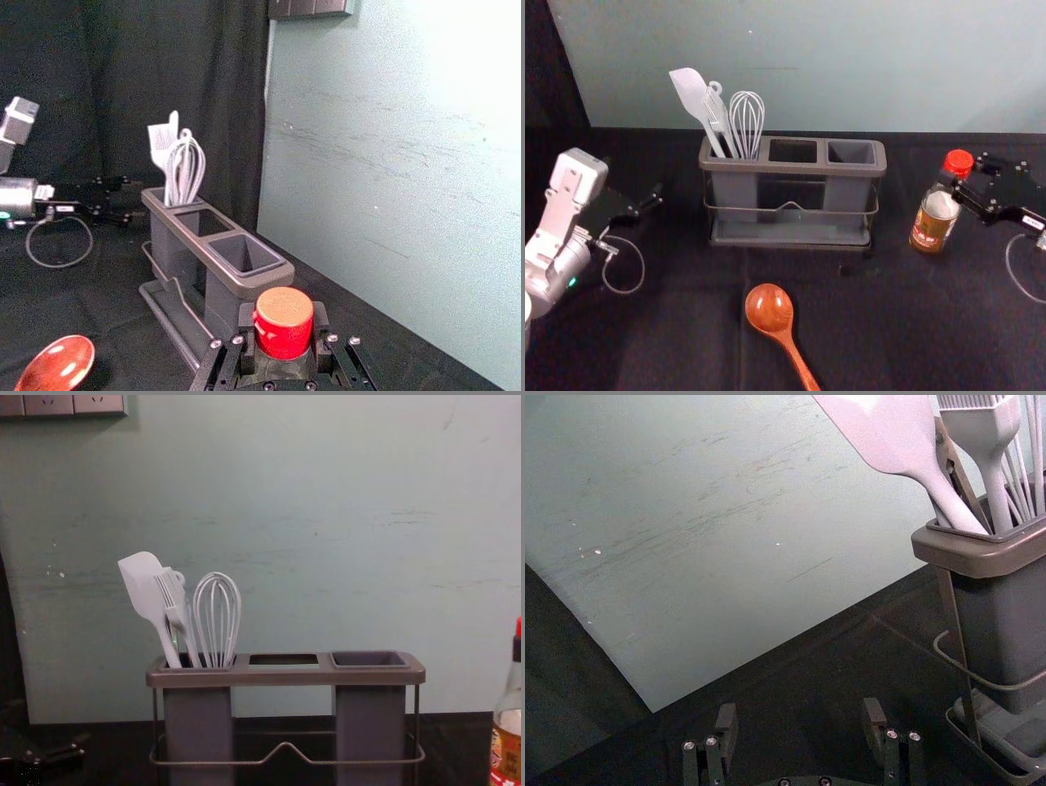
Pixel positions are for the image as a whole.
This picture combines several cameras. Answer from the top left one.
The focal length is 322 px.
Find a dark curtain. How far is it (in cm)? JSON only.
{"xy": [147, 74], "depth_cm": 87.0}
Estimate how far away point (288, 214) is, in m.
1.030
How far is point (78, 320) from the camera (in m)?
0.408
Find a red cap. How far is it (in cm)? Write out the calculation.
Location: (284, 323)
Edge pixels: (283, 286), (283, 360)
Size in pixels = 360 - 286 = 74 px
Real size ≈ 2.7 cm
Depth = focal length * real size / size in pixels = 322 * 2.7 / 74 = 11.7 cm
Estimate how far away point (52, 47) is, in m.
0.723
